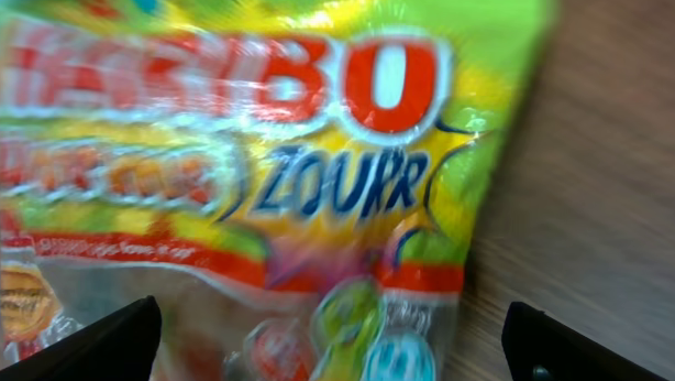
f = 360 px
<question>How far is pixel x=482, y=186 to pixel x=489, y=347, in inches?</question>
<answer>2.0</answer>
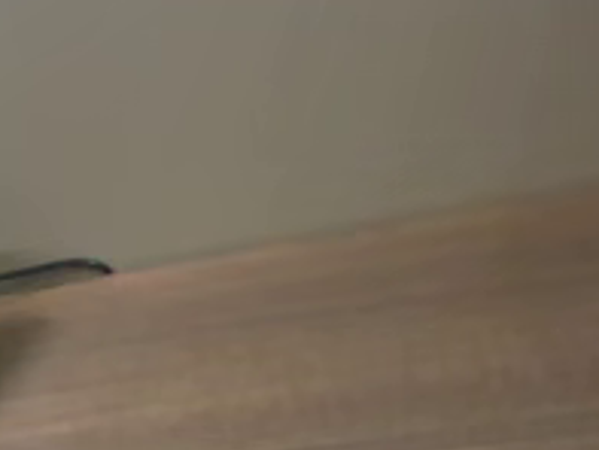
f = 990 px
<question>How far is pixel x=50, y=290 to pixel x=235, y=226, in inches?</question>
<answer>5.0</answer>
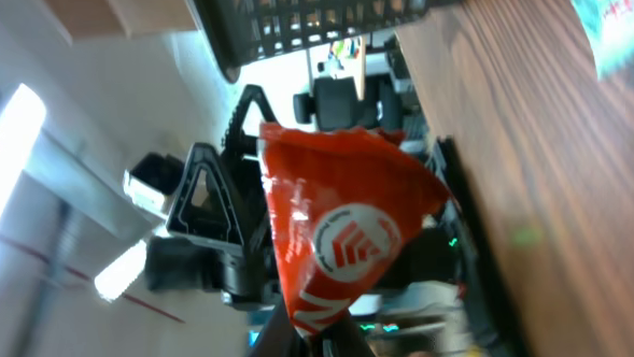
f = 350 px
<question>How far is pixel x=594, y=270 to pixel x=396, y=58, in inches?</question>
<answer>86.9</answer>
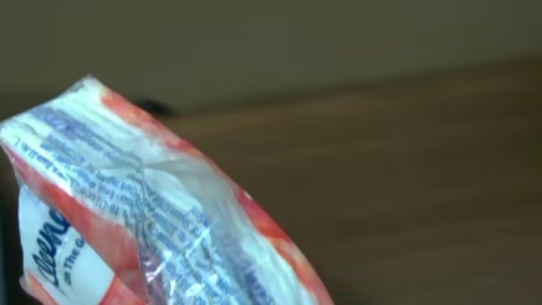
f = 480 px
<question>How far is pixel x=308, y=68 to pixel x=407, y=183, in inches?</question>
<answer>3.5</answer>
